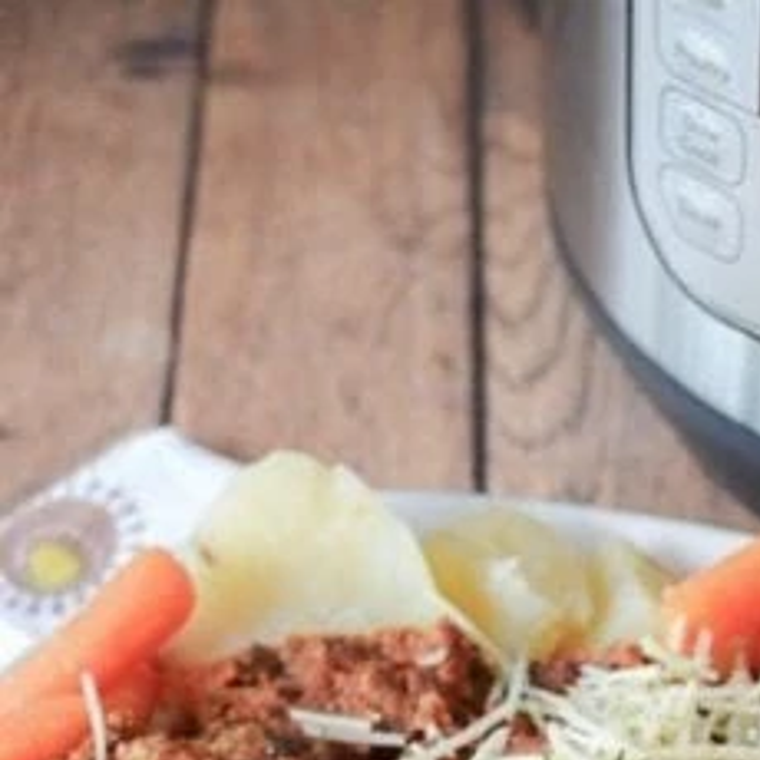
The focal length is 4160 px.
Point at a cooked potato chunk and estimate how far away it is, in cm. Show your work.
Position in the image: (302, 563)
Edges: (193, 570), (424, 556)
Size in pixels = √((424 - 193)² + (570 - 556)²) = 231 px
True size ≈ 4.7 cm
Distance = focal length · true size / size in pixels = 4160 · 4.7 / 231 = 84.6 cm
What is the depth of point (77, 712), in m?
0.809
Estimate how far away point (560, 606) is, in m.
0.847
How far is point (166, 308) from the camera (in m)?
1.040
